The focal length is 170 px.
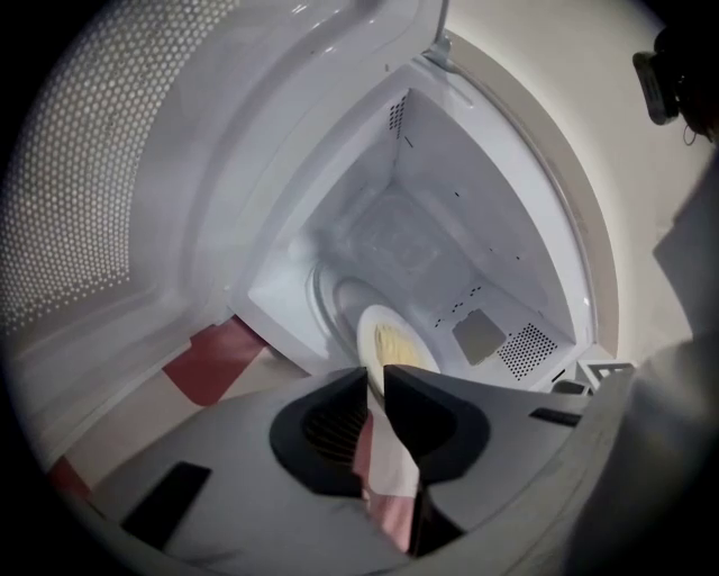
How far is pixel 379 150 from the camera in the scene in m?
0.13

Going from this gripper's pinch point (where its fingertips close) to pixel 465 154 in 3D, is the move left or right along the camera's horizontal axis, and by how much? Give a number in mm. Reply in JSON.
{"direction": "right", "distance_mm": 56}

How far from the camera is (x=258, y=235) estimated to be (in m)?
0.08

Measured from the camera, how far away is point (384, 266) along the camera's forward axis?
35.5 centimetres

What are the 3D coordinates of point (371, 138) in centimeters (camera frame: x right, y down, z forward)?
(0.2, -9.1, 8.8)

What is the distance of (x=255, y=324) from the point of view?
0.380 ft

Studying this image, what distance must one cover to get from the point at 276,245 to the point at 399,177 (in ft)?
0.74

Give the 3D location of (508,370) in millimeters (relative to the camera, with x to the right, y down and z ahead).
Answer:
(174, 110, 161)

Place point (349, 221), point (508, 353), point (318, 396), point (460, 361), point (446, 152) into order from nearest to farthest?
point (318, 396) < point (446, 152) < point (508, 353) < point (460, 361) < point (349, 221)

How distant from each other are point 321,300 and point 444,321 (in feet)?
0.93

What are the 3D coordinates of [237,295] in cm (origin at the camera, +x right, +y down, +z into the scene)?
(-9.3, 0.9, 10.2)

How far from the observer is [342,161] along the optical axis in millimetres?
87

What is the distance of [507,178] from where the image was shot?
72 mm

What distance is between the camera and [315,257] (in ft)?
0.70

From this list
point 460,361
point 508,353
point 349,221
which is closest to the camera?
point 508,353

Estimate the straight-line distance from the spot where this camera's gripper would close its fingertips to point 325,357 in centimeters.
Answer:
4.6

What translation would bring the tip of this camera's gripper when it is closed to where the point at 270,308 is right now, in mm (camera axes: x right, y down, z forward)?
(-83, -34, 7)

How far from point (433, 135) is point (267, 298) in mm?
170

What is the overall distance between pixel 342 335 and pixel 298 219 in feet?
0.34

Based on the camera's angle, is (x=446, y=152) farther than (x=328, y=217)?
No

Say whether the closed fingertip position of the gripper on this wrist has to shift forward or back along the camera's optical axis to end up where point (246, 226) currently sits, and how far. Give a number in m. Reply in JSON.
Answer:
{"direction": "back", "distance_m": 0.039}

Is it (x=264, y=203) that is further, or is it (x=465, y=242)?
(x=465, y=242)

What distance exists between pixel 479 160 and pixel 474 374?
251 mm

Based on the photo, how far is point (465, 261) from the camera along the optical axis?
1.068 ft

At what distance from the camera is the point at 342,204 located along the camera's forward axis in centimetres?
23.7

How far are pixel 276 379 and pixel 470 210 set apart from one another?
0.914 ft

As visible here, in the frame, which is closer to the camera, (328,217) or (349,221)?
(328,217)
